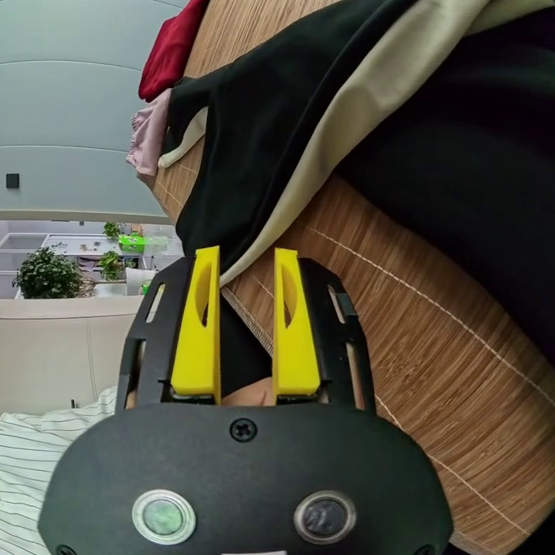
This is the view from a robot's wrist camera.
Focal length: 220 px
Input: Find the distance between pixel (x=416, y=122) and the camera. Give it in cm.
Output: The depth is 10.1 centimetres.
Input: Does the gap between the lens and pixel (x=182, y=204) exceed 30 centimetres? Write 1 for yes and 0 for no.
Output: 1
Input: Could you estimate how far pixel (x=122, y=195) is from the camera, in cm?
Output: Estimated at 139.8 centimetres.
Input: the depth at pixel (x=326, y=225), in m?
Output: I'd estimate 0.168 metres.
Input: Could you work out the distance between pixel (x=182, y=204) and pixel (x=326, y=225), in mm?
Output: Best guess: 363 millimetres.
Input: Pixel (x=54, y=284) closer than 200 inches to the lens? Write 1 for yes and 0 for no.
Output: 1
